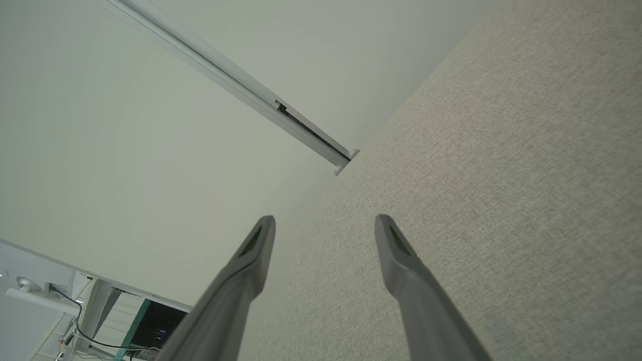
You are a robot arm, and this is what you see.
Say the depth of the spot at pixel x=185, y=277. Report lengths in centimeters.

Roughly 105.1 centimetres.

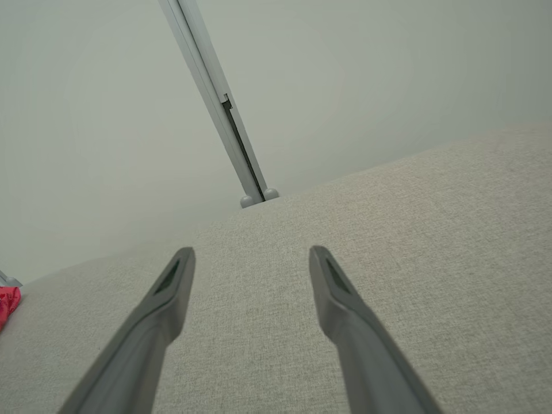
Say the depth of the spot at pixel x=131, y=61. Report lengths in centimeters.

Roughly 63.4 centimetres.

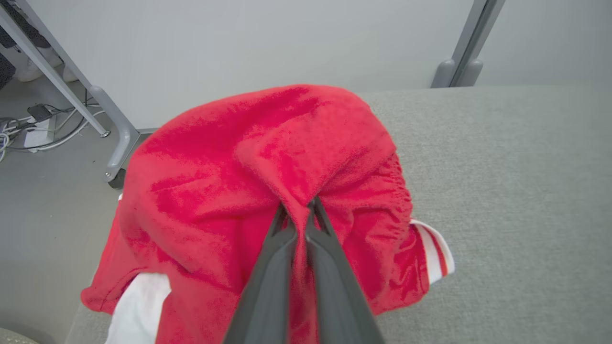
Say the depth of the spot at pixel x=394, y=317. Report lengths in centimeters.

Roughly 15.1 centimetres.

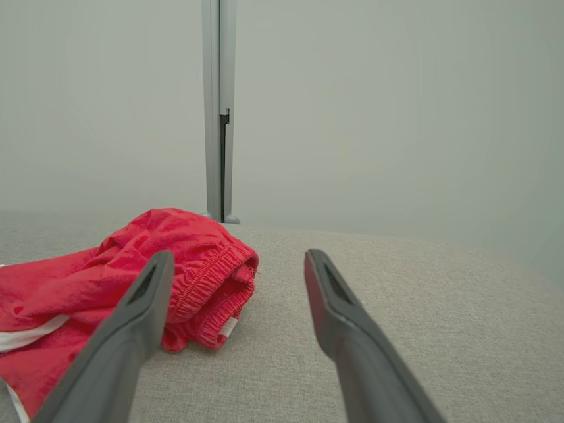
Say the depth of the spot at pixel x=10, y=230. Report lengths in centimeters.

Roughly 40.0 centimetres.

